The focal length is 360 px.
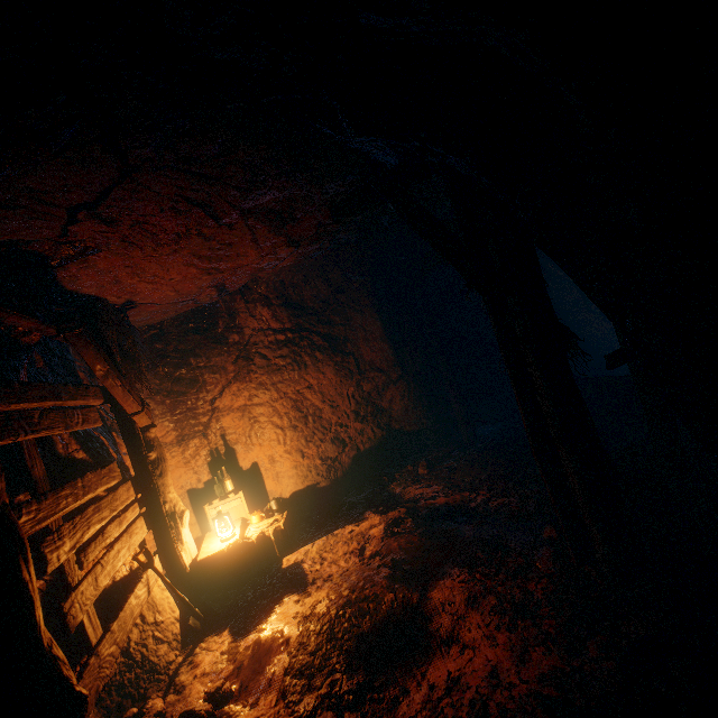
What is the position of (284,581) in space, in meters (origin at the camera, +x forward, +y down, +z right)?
(4.68, 2.91, -0.97)

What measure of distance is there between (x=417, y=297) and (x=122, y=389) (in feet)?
18.9

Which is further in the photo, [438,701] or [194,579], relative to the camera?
[194,579]

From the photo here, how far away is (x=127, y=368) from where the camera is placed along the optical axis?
17.4ft

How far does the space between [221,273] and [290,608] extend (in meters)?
4.61

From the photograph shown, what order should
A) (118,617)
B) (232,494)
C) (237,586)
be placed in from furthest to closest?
(232,494), (237,586), (118,617)

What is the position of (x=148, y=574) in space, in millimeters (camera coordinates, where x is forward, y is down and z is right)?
(4211, 2533, -2467)

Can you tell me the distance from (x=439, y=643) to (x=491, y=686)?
2.02 ft

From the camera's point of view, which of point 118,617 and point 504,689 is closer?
point 504,689

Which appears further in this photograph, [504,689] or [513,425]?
[513,425]

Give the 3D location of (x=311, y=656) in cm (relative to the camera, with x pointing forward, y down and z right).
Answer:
(341, 283, -45)

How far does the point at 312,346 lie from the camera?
7.48m

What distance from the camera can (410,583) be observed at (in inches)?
153

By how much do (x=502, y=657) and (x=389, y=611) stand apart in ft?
3.69

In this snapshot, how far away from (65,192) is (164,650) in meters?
4.68

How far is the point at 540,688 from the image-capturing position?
8.21ft

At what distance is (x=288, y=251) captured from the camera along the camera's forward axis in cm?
542

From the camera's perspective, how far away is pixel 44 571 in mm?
2678

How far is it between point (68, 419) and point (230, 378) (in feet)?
11.6

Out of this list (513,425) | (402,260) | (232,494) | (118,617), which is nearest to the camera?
(118,617)

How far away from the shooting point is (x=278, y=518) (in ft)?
18.9

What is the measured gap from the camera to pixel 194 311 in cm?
711

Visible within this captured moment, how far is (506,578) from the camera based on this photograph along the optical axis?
3629mm
